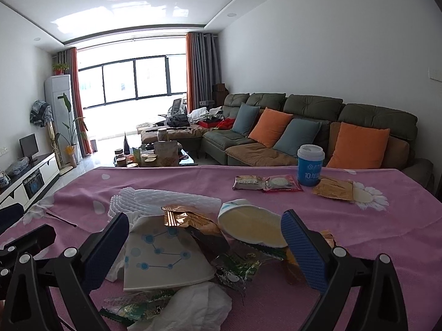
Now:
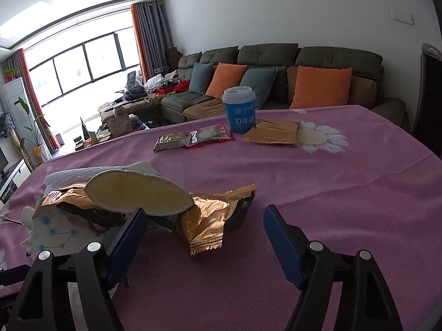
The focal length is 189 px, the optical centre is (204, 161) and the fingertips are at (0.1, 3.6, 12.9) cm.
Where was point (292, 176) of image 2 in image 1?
[351, 226]
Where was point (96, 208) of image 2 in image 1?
[215, 235]
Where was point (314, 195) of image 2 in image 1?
[367, 241]
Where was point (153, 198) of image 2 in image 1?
[275, 232]
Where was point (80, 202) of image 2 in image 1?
[203, 228]
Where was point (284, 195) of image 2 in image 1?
[347, 239]
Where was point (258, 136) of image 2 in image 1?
[324, 191]
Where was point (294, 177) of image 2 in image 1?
[352, 227]
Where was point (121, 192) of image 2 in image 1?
[252, 226]
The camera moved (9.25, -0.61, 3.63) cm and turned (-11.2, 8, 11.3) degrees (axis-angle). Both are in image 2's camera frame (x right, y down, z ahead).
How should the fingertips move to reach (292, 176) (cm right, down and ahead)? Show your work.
In image 1: (351, 226)
Lens distortion: too large to triangulate
Depth by eye ≈ 20.5 cm
Right of the camera ≈ 10.4 cm
Down from the camera ≈ 1.8 cm
From the fingertips = (right, down, depth) - fingertips = (10.4, 1.8, 20.5) - (0.1, 3.6, 12.9) = (10.3, -1.8, 7.6) cm
Would closing now pinch that exact spot? no
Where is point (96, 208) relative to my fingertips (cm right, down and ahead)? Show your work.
In image 1: (215, 235)
Lens distortion: too large to triangulate
Depth by eye ≈ 13.8 cm
Right of the camera ≈ -9.2 cm
Down from the camera ≈ 4.1 cm
From the fingertips = (right, down, depth) - fingertips = (-9.2, 4.1, 13.8) - (0.1, 3.6, 12.9) = (-9.3, 0.5, 0.9) cm
Would closing now pinch that exact spot? no
